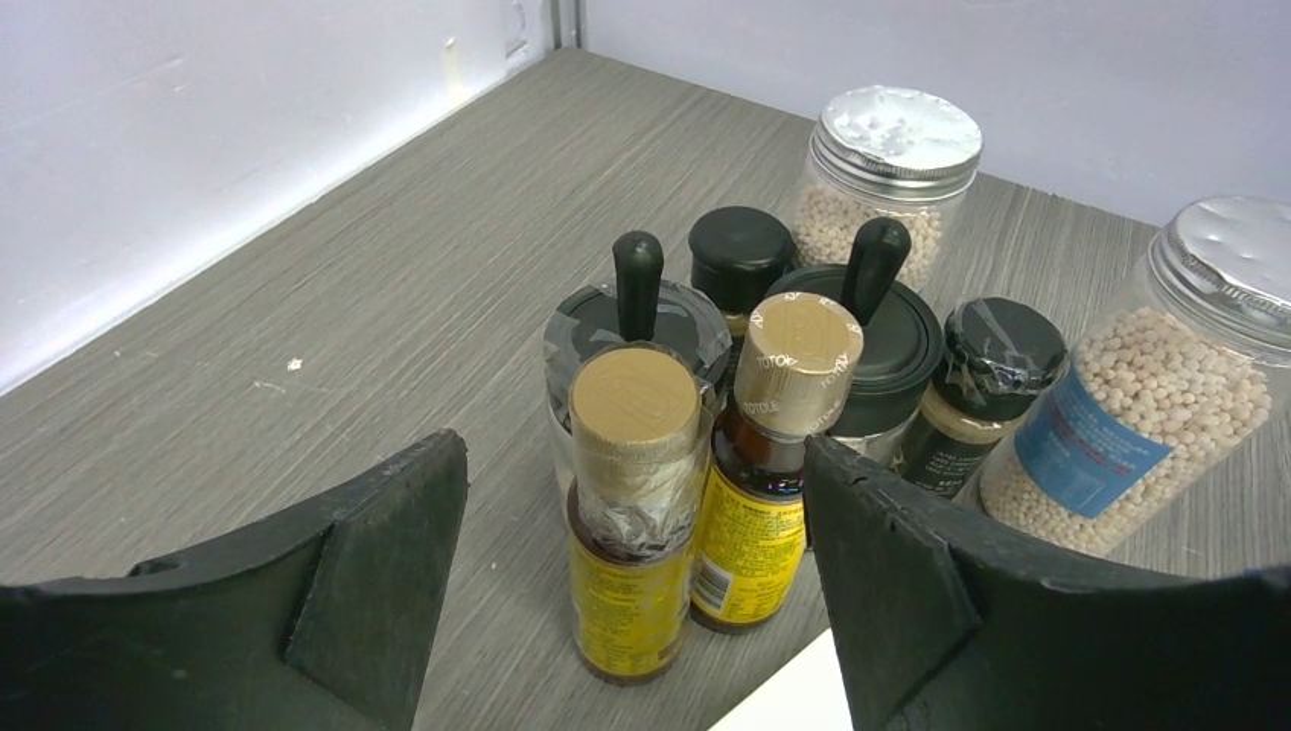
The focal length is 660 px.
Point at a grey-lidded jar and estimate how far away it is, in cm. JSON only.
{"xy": [894, 151], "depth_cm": 22.1}
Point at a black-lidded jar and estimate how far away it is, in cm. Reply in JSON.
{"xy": [1007, 349], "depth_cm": 22.0}
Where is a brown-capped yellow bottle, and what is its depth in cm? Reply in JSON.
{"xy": [800, 357], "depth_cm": 15.4}
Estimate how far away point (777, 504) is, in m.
0.187
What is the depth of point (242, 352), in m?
0.350
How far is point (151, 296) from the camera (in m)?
0.381
